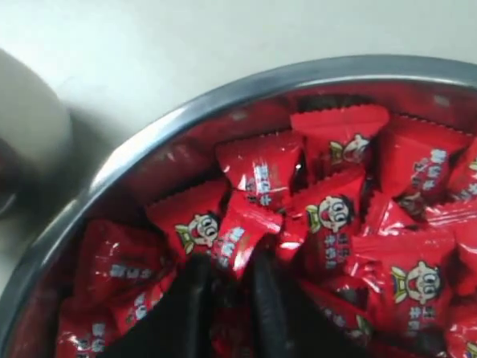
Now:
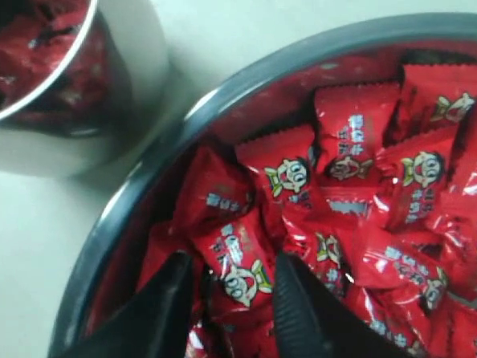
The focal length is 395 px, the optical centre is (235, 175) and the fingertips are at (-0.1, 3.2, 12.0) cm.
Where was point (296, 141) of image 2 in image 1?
[208, 195]
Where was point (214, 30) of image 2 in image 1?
[126, 93]
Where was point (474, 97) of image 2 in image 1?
[367, 137]
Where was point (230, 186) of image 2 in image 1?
[137, 253]
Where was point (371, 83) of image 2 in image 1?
[272, 133]
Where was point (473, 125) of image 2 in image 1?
[383, 162]
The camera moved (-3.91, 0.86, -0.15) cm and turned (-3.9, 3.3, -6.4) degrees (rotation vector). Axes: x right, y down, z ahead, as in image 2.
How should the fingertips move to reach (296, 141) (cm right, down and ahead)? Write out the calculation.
Same point in image 1: (208, 195)
Lens distortion: small
Corrected for the turn = (208, 195) rotated by (3.9, -3.3, 6.4) degrees = (185, 164)
Disparity in x = 185 - 296 = -111 px
Pixels from centre = 185 - 235 = -50 px
Depth = (focal length * move right - pixels from centre * move ahead) / disparity = (395 * (-3.91) - (-50) * (-0.15)) / (-111) = (-1544.45 - 7.5) / (-111) = -1551.95 / (-111) = 14.0 cm
Right of the camera = (x - centre x) * depth / focal length = (296 - 235) * 14.0 / 395 = 2.2 cm
Down from the camera = (y - centre y) * depth / focal length = (141 - 175) * 14.0 / 395 = -1.2 cm
From the fingertips = (right, down, depth) - fingertips = (2.2, -1.2, 14.0) - (-0.1, 3.2, 12.0) = (2.3, -4.4, 2.0) cm
Is that point where the fingertips would close? no
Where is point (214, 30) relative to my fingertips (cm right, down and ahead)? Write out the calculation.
Same point in image 1: (126, 93)
Lens distortion: small
Corrected for the turn = (126, 93) rotated by (3.9, -3.3, 6.4) degrees = (111, 49)
Disparity in x = 111 - 214 = -103 px
Pixels from centre = 111 - 235 = -124 px
Depth = (focal length * move right - pixels from centre * move ahead) / disparity = (395 * (-3.91) - (-124) * (-0.15)) / (-103) = (-1544.45 - 18.6) / (-103) = -1563.05 / (-103) = 15.2 cm
Right of the camera = (x - centre x) * depth / focal length = (214 - 235) * 15.2 / 395 = -0.8 cm
Down from the camera = (y - centre y) * depth / focal length = (30 - 175) * 15.2 / 395 = -5.6 cm
From the fingertips = (right, down, depth) - fingertips = (-0.8, -5.6, 15.2) - (-0.1, 3.2, 12.0) = (-0.7, -8.8, 3.2) cm
Is that point where the fingertips would close? no
